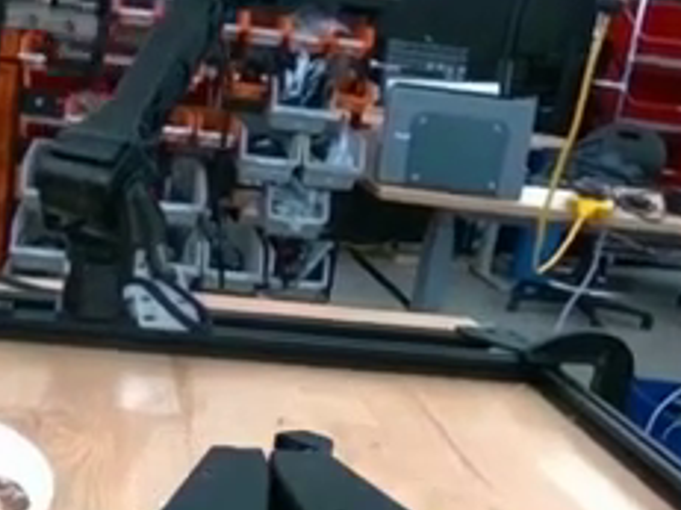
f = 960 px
| distant one of pixel <644, 157>, pixel <543, 481> | pixel <644, 157> |
| distant one of pixel <257, 45>, pixel <555, 30> | pixel <555, 30> |
| distant one of pixel <670, 25>, pixel <482, 104> | pixel <670, 25> |
| depth to pixel <349, 78> | 2.44 metres |
